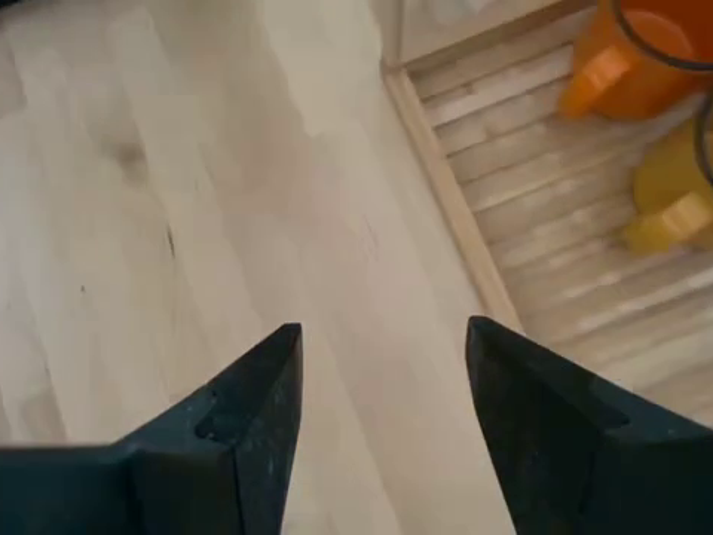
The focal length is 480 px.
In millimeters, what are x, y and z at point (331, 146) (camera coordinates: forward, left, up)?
(425, 22, 107)

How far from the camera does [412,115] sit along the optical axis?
0.408m

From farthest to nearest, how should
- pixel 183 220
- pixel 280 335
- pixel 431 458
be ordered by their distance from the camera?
1. pixel 183 220
2. pixel 431 458
3. pixel 280 335

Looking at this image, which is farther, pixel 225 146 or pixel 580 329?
pixel 225 146

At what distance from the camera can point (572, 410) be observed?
0.222ft

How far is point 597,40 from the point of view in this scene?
0.347 metres

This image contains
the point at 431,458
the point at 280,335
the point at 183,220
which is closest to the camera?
the point at 280,335

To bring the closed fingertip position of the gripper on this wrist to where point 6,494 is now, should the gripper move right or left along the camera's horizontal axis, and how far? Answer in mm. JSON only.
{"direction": "left", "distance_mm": 32}

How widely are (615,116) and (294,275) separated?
11.48 inches

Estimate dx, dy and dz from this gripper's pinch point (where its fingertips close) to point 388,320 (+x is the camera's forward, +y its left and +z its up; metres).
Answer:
(0.288, -0.020, -0.025)

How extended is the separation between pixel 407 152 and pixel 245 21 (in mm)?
203

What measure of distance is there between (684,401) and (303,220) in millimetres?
328

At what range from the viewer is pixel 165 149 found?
1.430 ft

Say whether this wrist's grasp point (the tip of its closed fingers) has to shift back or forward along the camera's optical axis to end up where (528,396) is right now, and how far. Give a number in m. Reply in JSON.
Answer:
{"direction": "back", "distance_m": 0.031}

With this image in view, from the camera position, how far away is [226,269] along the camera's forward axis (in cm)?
41.3

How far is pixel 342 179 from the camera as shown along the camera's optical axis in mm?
419

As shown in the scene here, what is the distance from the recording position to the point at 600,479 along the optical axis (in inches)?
2.42

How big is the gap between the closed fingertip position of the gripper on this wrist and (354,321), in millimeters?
291

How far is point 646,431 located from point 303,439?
1.160 ft

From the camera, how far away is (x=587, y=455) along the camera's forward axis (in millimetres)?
64

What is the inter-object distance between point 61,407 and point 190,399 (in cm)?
41.9

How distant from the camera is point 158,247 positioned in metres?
0.421

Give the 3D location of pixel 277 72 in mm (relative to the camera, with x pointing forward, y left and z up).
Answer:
(441, 74, 180)

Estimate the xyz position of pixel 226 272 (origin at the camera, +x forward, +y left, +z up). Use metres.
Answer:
(0.412, 0.113, -0.004)

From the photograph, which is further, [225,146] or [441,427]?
[225,146]

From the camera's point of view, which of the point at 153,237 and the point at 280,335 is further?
the point at 153,237
